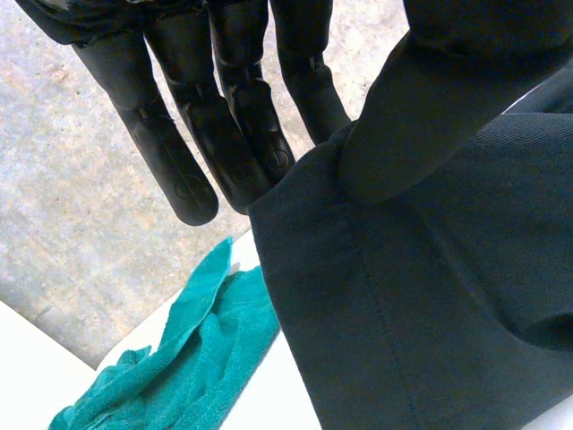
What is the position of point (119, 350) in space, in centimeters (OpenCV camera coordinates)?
(-30.6, 24.2, 63.6)

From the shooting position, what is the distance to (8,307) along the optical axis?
58.7 cm

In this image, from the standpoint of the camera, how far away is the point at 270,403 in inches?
12.41

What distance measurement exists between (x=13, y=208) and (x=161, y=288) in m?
0.278

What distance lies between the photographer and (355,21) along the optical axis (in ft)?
2.353

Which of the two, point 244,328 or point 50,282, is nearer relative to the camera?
point 244,328

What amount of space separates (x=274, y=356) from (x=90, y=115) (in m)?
0.498

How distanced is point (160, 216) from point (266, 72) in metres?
0.340

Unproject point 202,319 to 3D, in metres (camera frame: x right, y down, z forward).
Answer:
(-0.109, 0.130, 0.451)

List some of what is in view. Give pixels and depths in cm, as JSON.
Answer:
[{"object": "green cloth", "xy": [192, 359], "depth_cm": 41.2}]

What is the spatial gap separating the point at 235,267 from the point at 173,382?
0.234 m

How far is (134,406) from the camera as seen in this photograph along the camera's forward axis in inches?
15.54

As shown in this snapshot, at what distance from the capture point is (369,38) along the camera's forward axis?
0.735m

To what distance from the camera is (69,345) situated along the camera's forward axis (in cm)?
64.1

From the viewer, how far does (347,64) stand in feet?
2.392

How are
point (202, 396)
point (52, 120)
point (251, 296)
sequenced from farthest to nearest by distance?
point (52, 120) > point (251, 296) > point (202, 396)

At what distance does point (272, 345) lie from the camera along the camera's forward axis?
37.4 centimetres
